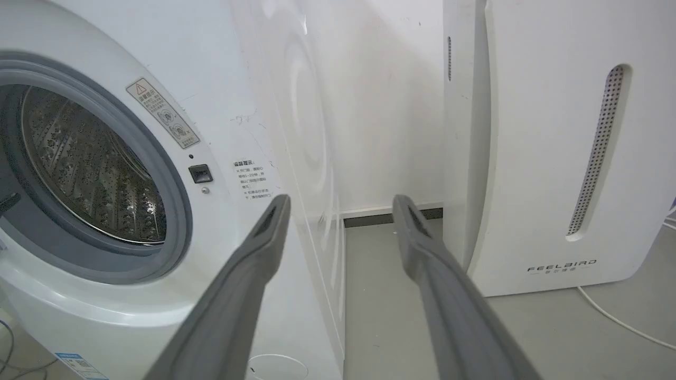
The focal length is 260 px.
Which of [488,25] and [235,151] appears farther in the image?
[488,25]

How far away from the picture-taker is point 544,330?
523 millimetres

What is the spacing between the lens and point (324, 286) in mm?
421

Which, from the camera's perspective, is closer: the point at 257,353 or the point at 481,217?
the point at 257,353

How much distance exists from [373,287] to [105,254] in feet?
1.934

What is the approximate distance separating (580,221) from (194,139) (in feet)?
2.164

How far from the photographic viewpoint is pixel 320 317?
0.391 meters

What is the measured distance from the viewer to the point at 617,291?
0.553m

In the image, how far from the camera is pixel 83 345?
480 mm

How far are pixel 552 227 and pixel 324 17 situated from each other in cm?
68.5

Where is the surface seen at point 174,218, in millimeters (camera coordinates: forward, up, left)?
(334, -41, 212)

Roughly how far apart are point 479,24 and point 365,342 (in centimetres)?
63.6

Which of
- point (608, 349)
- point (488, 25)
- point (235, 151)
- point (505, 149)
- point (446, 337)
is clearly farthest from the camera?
point (608, 349)

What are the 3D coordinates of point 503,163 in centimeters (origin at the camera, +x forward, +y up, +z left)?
(42.3, 3.8, -27.5)

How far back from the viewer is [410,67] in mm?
687

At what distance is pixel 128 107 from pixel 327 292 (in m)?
0.375

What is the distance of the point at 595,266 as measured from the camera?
0.532m

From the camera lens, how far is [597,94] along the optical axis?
363mm

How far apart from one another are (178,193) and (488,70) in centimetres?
47.1

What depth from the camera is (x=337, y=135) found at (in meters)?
0.784

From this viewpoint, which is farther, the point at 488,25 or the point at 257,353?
the point at 257,353

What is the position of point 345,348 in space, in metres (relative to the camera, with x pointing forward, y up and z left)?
(0.546, -0.344, -0.018)

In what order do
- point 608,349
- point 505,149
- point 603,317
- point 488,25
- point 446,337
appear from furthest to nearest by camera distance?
point 603,317
point 608,349
point 505,149
point 488,25
point 446,337
